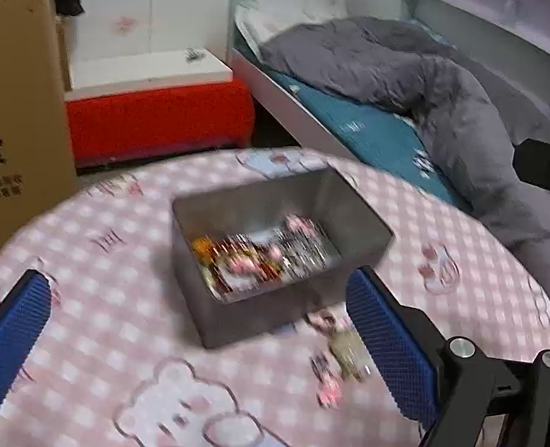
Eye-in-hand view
Q: Please identify which of the spot at pixel <85, 397> and the spot at pixel <181, 106> is nearest the camera.
A: The spot at pixel <85, 397>
Q: How far does the camera sit from the spot at pixel <308, 104> (m)? Round it.
A: 1.2 m
Q: Give me the range from the camera to the spot at pixel <302, 71>. Measure in m. Round it.
A: 1.3 m
Q: How far is the spot at pixel <224, 210> from me, looking through this camera (m)? Round it.
A: 0.3 m
Q: What is the depth value of the spot at pixel <416, 61> (m)? Round it.
A: 1.1 m
Q: How far off is the spot at pixel <273, 37> from whoever took this picture (m)? Round it.
A: 1.4 m
